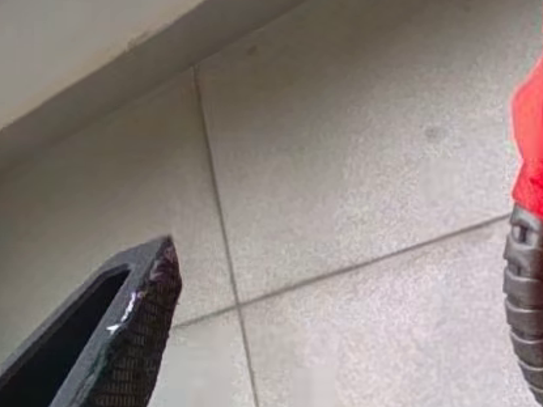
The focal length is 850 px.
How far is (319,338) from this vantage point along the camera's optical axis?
0.749m

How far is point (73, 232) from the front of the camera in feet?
3.217

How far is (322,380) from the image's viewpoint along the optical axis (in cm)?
74.6

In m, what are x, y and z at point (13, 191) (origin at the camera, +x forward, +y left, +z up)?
(1.052, 0.290, 0.009)

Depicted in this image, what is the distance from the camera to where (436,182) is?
67.7cm

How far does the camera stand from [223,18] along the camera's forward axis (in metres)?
0.770

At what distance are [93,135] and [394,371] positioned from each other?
44.3 cm

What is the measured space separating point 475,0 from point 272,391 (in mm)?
387

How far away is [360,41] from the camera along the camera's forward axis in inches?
28.80

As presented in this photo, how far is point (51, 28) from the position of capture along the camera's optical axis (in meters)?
0.727

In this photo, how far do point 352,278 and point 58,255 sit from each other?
0.406 metres

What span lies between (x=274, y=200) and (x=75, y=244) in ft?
0.942

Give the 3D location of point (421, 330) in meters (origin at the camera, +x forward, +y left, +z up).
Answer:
(0.679, -0.123, -0.103)

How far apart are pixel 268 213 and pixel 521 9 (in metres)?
0.294

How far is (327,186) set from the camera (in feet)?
2.469

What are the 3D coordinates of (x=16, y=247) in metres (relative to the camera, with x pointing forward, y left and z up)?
(1.049, 0.289, -0.055)

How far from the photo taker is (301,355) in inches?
30.00

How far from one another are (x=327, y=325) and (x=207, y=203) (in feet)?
0.604
